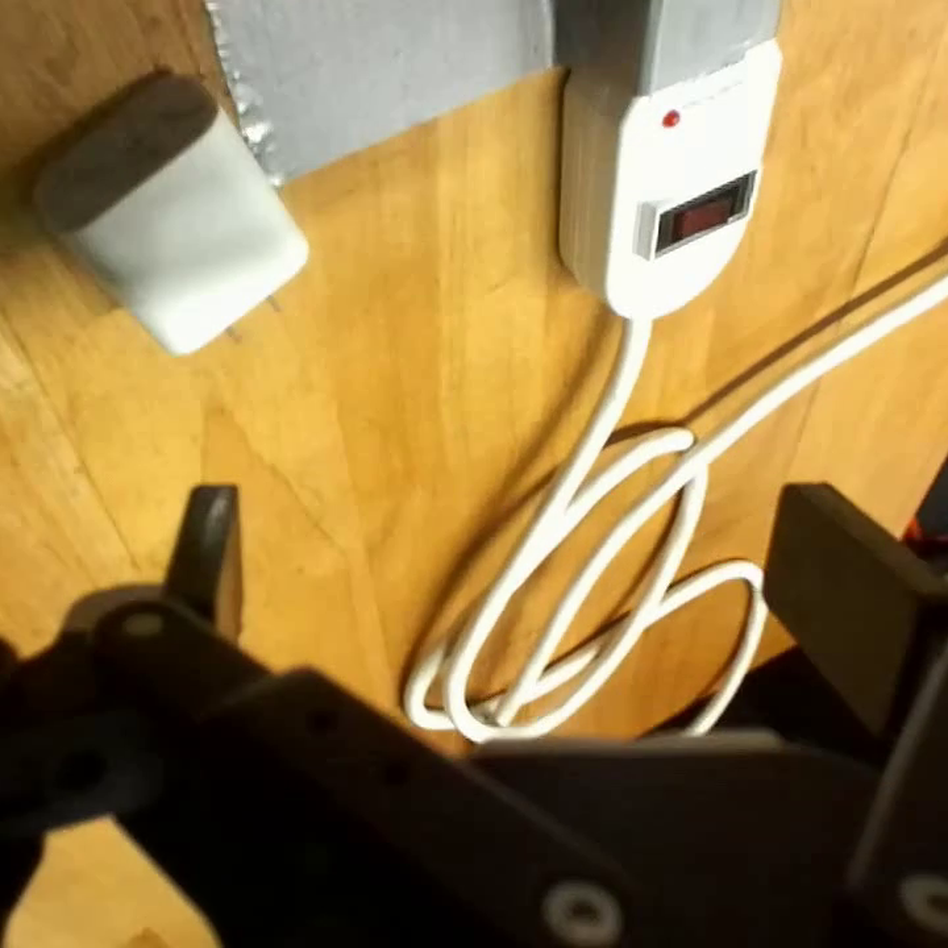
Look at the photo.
To fit around the small white boxy plastic charger at (157, 199), the fingers should spread 4.9 centimeters.
Looking through the camera, the small white boxy plastic charger at (157, 199) is about 19.0 centimeters away.
